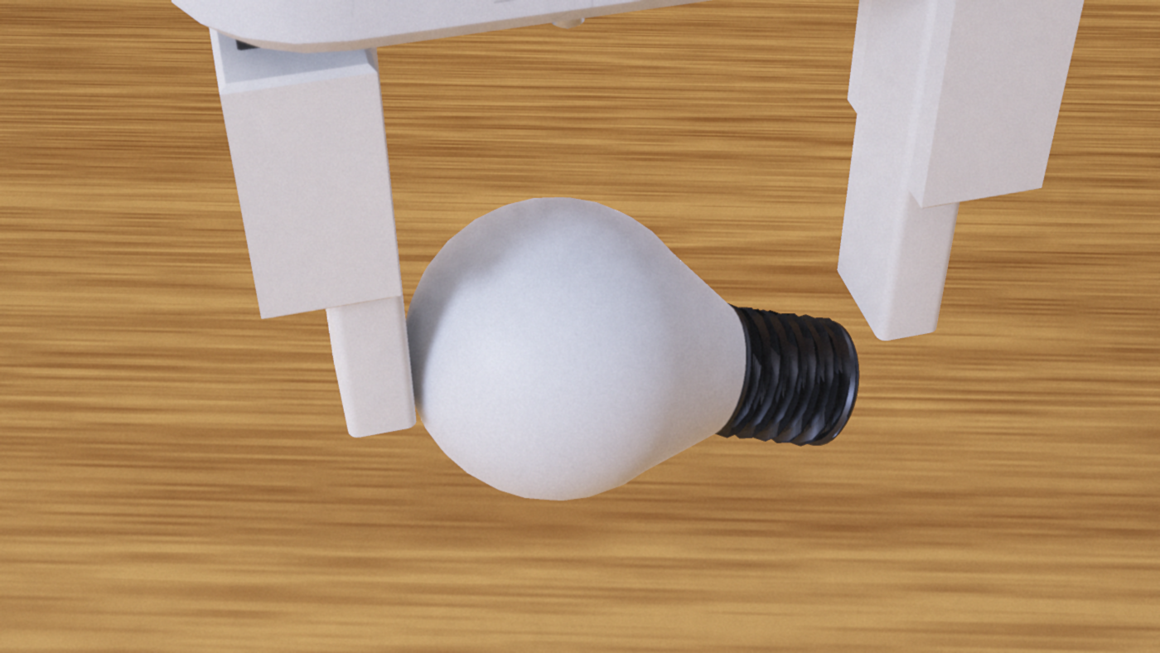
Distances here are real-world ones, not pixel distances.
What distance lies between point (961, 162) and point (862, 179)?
0.028 meters

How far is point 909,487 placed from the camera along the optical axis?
0.416 metres

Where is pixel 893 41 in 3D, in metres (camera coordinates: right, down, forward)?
(0.052, -0.047, 0.267)

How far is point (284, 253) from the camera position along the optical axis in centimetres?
24.3

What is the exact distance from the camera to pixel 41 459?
0.424 metres

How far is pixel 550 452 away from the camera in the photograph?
0.891 ft

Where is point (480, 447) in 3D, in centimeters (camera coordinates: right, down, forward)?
(-1.7, 2.1, 27.5)

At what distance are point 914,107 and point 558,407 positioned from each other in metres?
0.077

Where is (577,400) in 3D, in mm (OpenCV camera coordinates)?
(0, 12, 267)

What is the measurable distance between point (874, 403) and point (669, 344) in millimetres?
188

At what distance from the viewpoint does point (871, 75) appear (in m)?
0.279

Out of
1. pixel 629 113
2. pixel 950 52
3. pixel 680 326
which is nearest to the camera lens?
pixel 950 52

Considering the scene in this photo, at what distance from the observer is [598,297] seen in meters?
0.268

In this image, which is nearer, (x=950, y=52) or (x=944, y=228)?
(x=950, y=52)

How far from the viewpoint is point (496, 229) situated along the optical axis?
27.8cm

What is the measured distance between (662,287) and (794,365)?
39 millimetres

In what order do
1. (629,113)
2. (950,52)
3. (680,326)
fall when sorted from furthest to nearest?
(629,113)
(680,326)
(950,52)

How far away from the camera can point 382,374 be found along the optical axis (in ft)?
0.890

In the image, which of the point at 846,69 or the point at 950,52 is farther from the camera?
the point at 846,69

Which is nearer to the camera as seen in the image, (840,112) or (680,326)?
(680,326)

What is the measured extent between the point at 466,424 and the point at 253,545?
0.140 m

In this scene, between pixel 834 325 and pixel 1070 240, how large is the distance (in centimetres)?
24.6

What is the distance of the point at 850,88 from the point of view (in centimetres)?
29.2
